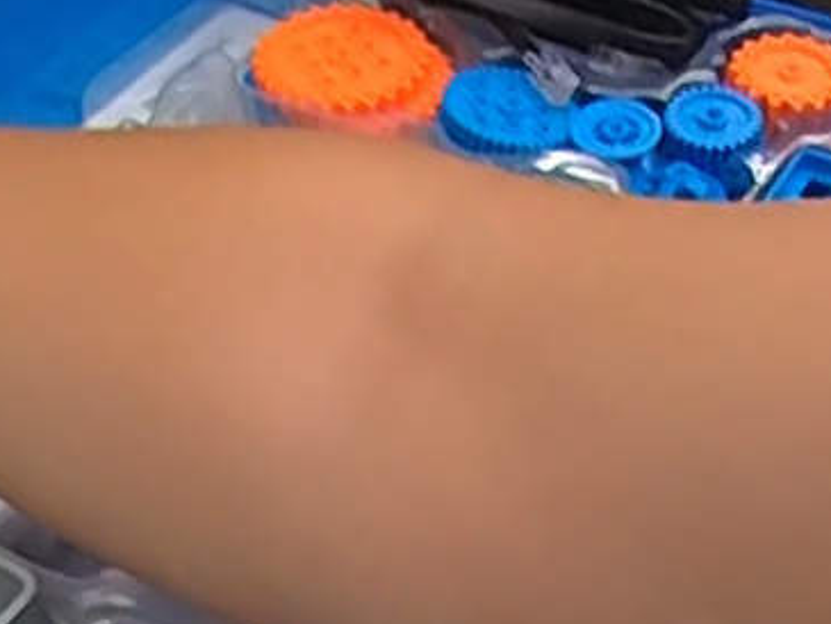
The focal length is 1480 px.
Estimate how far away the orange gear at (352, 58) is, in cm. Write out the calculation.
Opposite edges: (252, 48), (452, 79)
True span: about 5.9 cm
Span in the image = sqrt((452 - 252)^2 + (79 - 48)^2) = 202 px
Depth = focal length * true span / span in the image = 1480 * 5.9 / 202 = 43.2 cm
